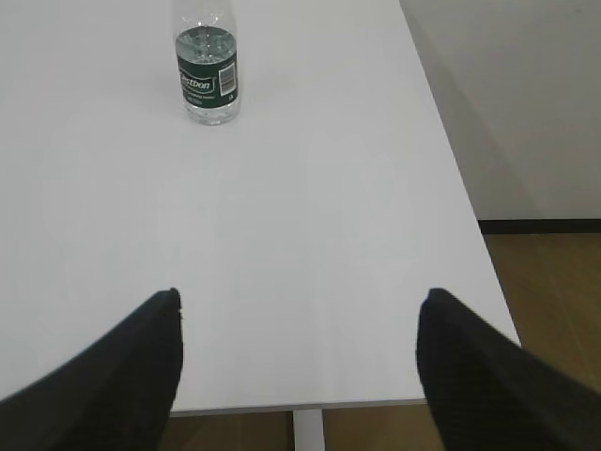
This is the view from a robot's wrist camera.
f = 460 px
Question: Find the distance between the spot at pixel 124,160 and the camera.
Answer: Looks like 439 millimetres.

Question: From where the camera sits, does the spot at pixel 372,54 lie nearer than the bottle at 208,64? (yes/no)
Answer: No.

Question: If I'm looking through this camera, how far away is the spot at pixel 403,70?
Answer: Looks like 552 millimetres.

Question: Where along the depth axis is the spot at pixel 254,169, counting from the camera?
Answer: Maybe 443 millimetres.

Question: The spot at pixel 474,164 is further than the spot at pixel 362,155 by how much?
Answer: 611 millimetres behind.

Question: Checking: how far is the spot at pixel 365,17 from my camera right now?
Answer: I'd estimate 615 millimetres.

